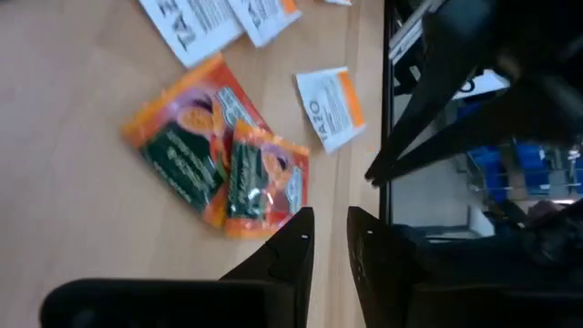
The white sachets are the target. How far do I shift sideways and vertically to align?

right 0.020 m; up 0.017 m

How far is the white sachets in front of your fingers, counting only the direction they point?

0.159 m

